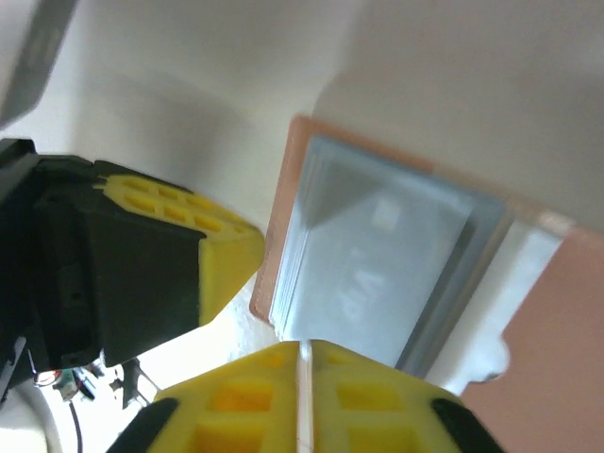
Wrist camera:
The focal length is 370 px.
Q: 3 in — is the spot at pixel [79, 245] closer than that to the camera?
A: no
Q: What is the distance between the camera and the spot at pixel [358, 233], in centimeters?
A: about 13.4 cm
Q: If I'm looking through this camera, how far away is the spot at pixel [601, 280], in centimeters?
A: about 9.8 cm
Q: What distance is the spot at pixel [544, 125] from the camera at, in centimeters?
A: about 10.4 cm
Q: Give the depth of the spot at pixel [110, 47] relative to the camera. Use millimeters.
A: about 211 mm
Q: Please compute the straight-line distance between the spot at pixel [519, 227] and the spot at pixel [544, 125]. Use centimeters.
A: about 3.0 cm
